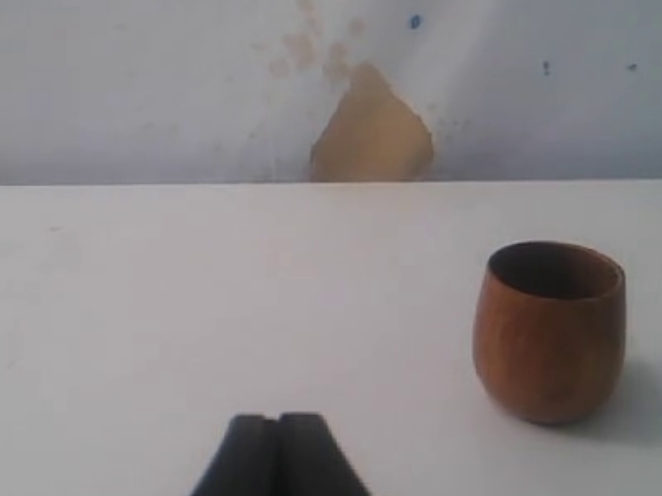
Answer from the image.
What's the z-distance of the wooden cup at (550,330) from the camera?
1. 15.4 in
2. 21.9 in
1. 15.4 in
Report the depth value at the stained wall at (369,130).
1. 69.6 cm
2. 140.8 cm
1. 69.6 cm
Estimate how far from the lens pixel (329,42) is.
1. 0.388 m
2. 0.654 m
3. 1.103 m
2. 0.654 m
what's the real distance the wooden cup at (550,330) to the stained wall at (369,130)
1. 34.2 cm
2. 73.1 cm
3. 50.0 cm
1. 34.2 cm
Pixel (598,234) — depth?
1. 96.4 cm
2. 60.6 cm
2. 60.6 cm
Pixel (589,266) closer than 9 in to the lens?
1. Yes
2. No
2. No
